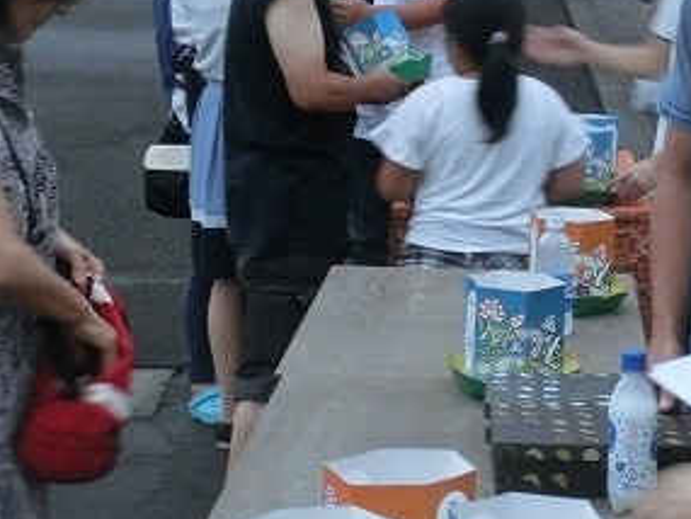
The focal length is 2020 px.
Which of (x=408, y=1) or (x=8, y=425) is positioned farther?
(x=408, y=1)

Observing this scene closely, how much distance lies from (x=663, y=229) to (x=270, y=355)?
5.64ft

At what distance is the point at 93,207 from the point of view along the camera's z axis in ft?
31.7

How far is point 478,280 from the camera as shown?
3543 mm

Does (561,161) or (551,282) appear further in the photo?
(561,161)

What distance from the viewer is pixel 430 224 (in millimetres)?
4754

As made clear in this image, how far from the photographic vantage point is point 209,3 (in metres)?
5.46

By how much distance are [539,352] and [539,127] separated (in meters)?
1.28

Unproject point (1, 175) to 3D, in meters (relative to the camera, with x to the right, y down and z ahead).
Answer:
(-0.50, -0.12, 2.97)

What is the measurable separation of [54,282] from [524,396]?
0.77m

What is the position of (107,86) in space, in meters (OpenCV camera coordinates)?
(-1.61, -1.18, 13.87)

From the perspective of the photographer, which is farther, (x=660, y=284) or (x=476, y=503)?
(x=660, y=284)

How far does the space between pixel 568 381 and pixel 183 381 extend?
3687 millimetres

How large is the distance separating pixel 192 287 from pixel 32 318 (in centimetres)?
290

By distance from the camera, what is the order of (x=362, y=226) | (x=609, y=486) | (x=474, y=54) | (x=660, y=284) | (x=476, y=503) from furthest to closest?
(x=362, y=226) > (x=474, y=54) > (x=660, y=284) > (x=609, y=486) > (x=476, y=503)

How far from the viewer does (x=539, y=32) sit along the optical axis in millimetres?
4365

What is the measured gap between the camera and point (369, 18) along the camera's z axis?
16.4ft

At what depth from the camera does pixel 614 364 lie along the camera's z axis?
3724mm

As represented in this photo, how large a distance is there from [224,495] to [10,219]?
1.72 feet

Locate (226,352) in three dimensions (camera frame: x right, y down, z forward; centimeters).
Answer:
(-34, 26, 576)

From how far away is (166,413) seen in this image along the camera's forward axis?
6462 millimetres

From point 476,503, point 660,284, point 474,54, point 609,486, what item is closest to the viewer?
point 476,503

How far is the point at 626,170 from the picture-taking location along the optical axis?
5298 mm
